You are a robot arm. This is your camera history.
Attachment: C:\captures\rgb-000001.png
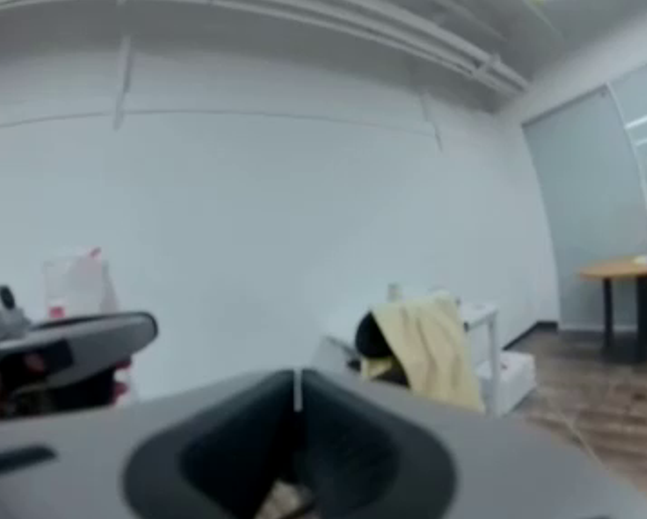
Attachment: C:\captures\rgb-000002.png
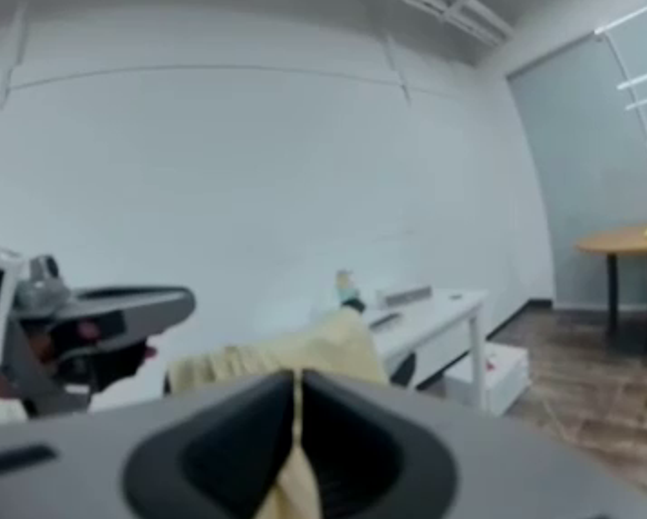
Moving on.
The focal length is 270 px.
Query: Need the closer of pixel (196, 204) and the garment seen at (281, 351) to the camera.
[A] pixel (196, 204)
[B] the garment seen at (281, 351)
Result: [B]
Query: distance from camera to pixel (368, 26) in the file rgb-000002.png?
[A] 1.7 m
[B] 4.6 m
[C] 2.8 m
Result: [A]
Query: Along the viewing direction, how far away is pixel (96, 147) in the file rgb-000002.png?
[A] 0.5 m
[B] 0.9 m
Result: [B]
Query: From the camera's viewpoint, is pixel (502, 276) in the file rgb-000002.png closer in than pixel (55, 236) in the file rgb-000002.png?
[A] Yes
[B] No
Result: [B]
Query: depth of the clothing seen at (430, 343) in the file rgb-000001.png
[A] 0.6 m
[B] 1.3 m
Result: [A]
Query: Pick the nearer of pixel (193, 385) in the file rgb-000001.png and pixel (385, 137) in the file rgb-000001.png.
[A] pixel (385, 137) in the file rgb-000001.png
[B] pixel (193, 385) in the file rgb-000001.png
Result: [B]
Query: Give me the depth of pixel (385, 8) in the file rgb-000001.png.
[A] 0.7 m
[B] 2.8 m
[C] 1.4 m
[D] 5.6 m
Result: [C]
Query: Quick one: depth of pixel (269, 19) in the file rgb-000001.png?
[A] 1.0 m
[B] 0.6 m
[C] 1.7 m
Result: [C]
